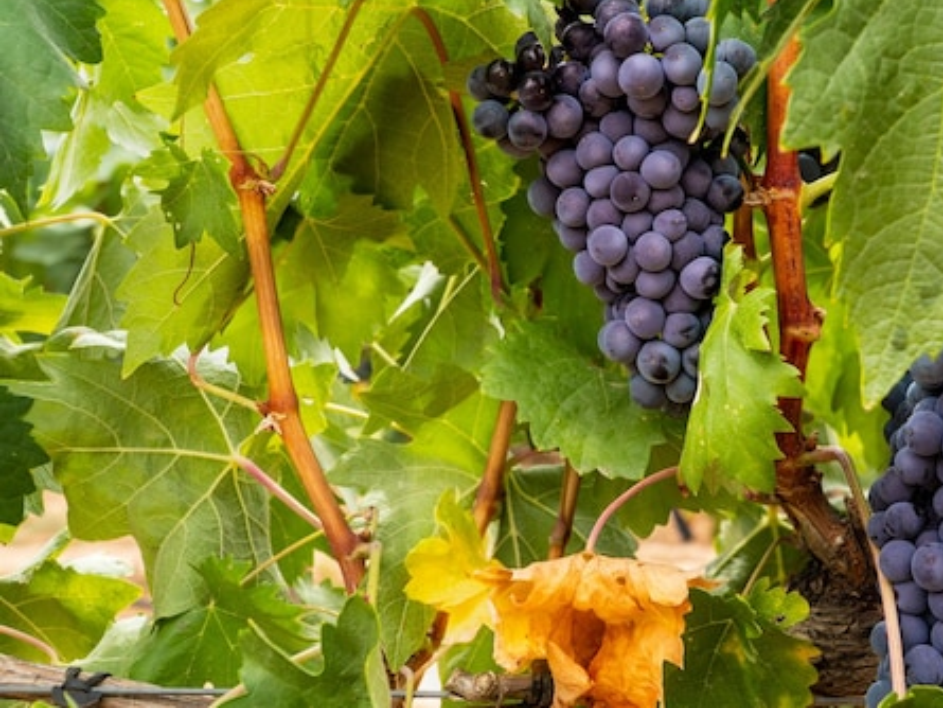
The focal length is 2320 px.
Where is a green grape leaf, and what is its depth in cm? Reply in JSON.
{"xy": [149, 463], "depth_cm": 104.5}
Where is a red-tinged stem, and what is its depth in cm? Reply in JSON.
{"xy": [274, 321], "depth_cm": 99.2}
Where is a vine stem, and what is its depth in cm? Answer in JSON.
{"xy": [795, 295], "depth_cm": 91.7}
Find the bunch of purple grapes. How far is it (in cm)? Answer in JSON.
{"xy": [630, 162], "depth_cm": 88.2}
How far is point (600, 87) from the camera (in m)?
0.885
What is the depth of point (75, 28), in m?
0.953
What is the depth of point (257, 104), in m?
1.031
